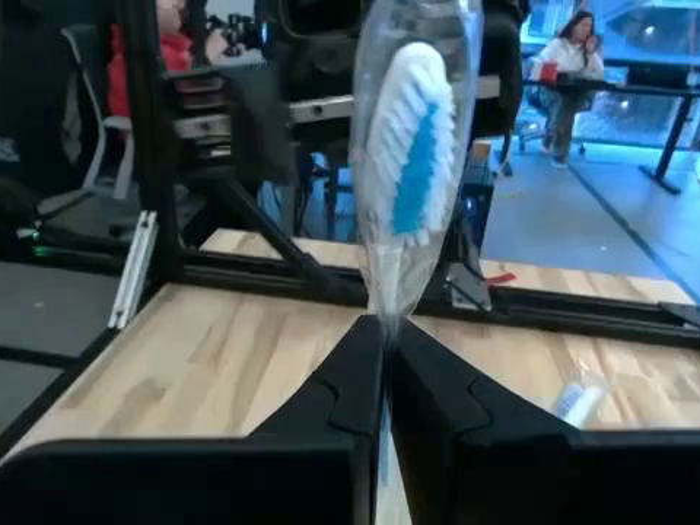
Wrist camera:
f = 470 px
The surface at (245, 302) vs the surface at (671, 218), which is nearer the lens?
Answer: The surface at (245, 302).
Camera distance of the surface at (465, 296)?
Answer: 0.62 meters.
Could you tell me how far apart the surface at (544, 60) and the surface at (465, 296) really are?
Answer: 3.67 meters.
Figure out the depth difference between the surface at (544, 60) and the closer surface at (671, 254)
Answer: 0.95 meters.
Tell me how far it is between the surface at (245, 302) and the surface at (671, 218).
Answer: 3.42 meters.
